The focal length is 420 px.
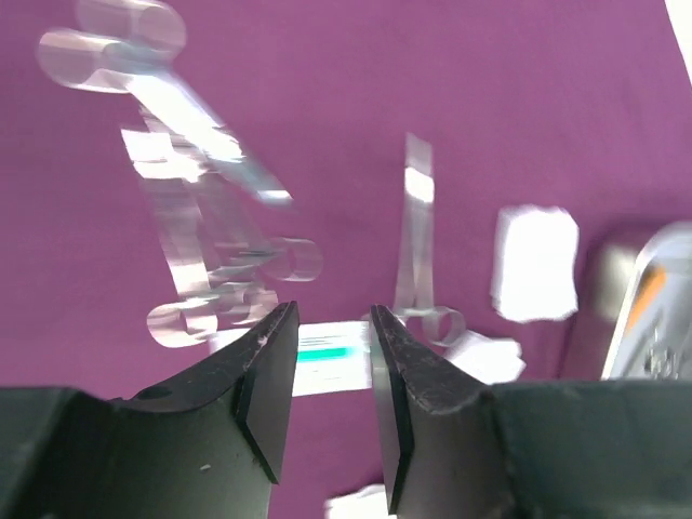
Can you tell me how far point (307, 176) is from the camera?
0.247m

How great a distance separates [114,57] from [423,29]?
0.165m

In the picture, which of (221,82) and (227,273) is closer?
(221,82)

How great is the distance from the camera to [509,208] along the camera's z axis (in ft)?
0.911

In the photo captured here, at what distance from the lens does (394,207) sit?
0.263 metres

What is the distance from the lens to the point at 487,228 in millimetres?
278

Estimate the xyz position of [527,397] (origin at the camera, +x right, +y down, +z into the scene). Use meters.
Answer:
(0.014, 0.011, 0.034)

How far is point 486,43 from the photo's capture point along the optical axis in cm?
24.7

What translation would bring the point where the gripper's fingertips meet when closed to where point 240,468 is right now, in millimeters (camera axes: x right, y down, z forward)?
(-16, 25, -65)

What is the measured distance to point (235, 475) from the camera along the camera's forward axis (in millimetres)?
80

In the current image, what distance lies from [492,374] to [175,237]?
0.739ft

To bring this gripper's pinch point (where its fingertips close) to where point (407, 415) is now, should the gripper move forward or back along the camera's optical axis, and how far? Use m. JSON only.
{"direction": "back", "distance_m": 0.073}

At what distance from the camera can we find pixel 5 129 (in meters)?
0.210

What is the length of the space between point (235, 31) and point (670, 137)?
0.292m

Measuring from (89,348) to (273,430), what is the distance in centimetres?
18.5

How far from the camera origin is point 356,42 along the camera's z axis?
0.232 m

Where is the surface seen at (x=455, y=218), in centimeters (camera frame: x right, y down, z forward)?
(6.9, -3.0, 27.3)

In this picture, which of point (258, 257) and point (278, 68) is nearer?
point (278, 68)

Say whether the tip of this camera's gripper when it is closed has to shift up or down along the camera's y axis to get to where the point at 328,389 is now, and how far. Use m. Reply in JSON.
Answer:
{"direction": "down", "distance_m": 0.067}

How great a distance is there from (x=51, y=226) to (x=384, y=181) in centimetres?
18.7

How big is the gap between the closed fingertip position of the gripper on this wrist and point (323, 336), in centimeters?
12.9

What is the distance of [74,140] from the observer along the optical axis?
21.8 cm

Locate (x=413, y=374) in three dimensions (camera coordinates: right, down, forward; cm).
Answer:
(1.3, 2.2, 8.4)

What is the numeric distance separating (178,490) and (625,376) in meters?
0.374
